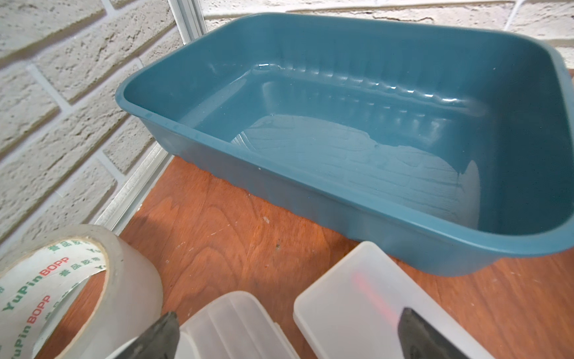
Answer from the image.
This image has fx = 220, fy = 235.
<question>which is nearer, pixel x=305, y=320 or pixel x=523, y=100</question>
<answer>Pixel x=305, y=320.</answer>
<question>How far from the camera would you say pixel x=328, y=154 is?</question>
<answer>23.8 cm.</answer>
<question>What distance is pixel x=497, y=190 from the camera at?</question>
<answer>17.8 cm.</answer>
